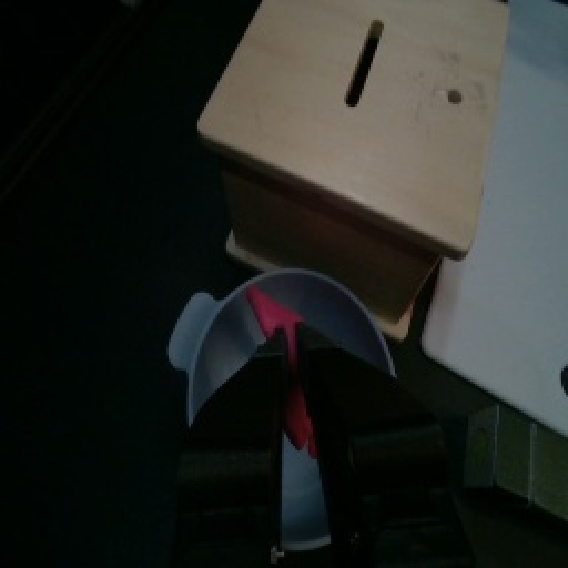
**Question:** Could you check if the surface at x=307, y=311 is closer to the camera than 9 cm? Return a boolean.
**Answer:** false

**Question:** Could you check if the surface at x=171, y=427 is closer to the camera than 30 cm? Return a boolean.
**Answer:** true

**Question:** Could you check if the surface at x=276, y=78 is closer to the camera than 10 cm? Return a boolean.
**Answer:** false

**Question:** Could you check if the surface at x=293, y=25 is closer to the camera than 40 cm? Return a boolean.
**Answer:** true

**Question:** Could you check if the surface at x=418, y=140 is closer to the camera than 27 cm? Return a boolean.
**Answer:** true

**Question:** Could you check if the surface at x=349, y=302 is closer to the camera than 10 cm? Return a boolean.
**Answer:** false

